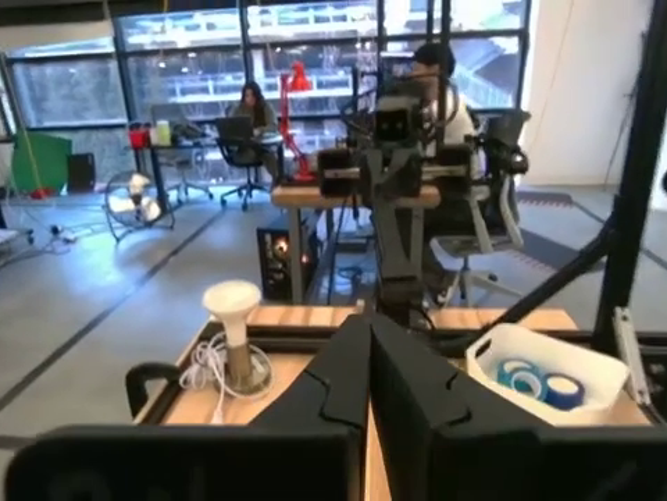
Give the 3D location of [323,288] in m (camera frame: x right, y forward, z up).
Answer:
(-0.061, 2.630, -0.223)

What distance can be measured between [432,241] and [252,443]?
2.523m

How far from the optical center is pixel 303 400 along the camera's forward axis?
0.065 meters

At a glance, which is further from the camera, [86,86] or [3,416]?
[86,86]

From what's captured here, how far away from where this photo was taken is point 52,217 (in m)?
4.710

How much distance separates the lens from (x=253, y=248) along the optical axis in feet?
12.573

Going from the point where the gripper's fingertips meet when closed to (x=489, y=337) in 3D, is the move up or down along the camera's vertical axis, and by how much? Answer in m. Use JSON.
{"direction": "down", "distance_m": 0.124}

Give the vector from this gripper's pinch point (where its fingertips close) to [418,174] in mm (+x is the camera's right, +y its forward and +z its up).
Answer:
(92, 426, 110)

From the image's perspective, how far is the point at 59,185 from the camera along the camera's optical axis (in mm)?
5192

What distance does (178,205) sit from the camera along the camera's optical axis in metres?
5.105

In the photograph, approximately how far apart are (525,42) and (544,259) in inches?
102.24

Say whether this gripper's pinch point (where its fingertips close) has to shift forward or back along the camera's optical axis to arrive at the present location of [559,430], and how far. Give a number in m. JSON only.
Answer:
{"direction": "back", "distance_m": 0.073}

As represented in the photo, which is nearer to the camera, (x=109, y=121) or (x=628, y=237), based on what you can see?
(x=628, y=237)

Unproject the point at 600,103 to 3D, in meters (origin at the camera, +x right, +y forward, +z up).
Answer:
(2.643, 4.454, 1.449)

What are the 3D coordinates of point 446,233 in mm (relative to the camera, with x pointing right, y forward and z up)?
(605, 2417, 93)

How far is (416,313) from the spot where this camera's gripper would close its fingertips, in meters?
0.738

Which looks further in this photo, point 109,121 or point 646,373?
point 109,121

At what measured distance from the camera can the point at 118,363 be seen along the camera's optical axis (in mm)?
2322

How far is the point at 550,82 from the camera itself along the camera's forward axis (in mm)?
4504

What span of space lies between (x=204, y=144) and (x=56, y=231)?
65.04 inches

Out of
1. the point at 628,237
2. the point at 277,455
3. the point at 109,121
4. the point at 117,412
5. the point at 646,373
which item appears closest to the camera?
the point at 277,455

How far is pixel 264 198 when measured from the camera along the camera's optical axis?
5146 mm

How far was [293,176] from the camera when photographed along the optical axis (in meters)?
2.280

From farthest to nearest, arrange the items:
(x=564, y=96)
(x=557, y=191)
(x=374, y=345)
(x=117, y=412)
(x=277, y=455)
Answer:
(x=557, y=191), (x=564, y=96), (x=117, y=412), (x=374, y=345), (x=277, y=455)

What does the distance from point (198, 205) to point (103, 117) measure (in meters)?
1.576

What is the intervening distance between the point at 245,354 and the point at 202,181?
465.2 cm

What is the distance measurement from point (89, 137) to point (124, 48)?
1.137 meters
